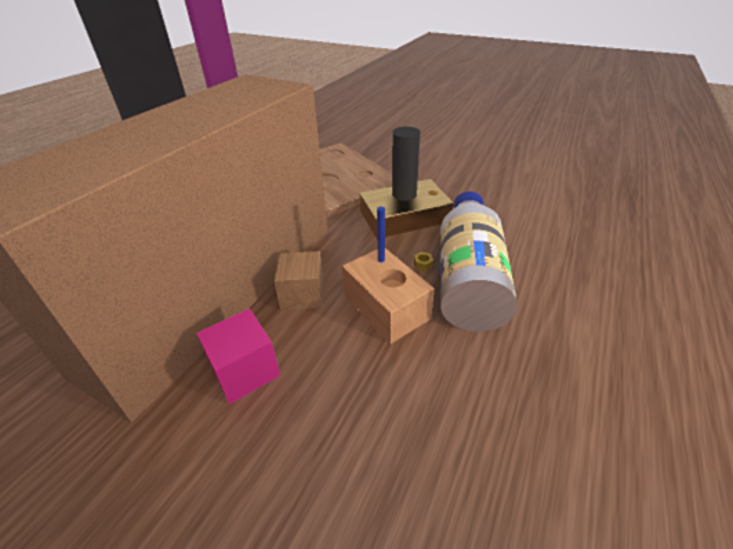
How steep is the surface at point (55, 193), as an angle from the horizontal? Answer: Approximately 0 deg.
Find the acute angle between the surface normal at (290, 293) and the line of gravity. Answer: Approximately 90 deg.
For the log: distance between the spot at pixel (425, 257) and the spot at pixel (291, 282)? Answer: Approximately 13 cm.
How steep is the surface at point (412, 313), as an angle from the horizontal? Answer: Approximately 90 deg.
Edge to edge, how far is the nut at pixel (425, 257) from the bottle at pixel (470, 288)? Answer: Approximately 1 cm.
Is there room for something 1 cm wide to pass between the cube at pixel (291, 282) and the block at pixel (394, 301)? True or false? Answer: True.
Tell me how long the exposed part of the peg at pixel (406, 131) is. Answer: Approximately 7 cm.
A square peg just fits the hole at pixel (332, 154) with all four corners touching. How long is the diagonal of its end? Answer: Approximately 3 cm.
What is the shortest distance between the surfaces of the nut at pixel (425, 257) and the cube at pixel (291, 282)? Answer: Approximately 9 cm.
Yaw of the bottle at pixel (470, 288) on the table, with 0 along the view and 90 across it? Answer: Approximately 10 deg.
